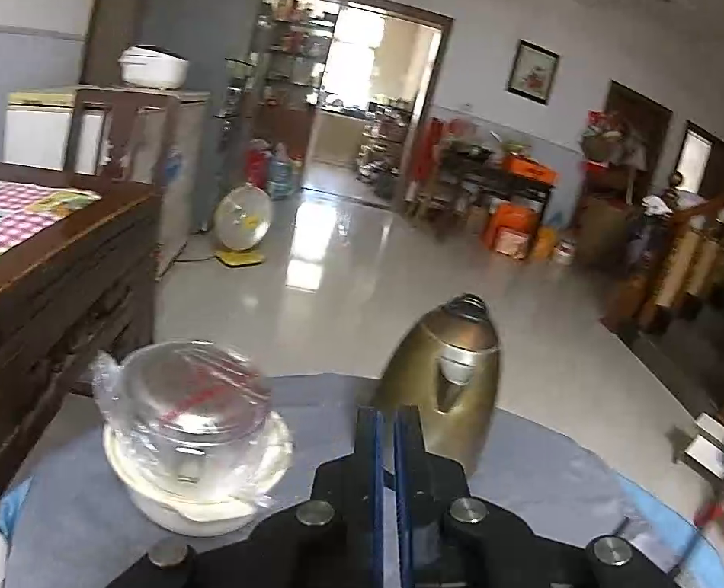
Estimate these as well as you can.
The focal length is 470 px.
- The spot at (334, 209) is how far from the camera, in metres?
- Approx. 4.12 metres.
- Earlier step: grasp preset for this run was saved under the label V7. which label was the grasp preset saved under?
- V7
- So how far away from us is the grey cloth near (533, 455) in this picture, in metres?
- Approx. 0.64 metres.
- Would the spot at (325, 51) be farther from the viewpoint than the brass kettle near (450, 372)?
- Yes.
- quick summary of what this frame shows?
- A black gripper points at a cloth-covered table holding a kettle and a plastic-wrapped bowl, with a tiled living area and a doorway behind.
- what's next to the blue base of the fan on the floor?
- Fan base is yellow, not blue.
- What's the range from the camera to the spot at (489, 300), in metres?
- Approx. 2.96 metres.
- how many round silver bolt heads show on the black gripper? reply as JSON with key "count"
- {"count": 4}
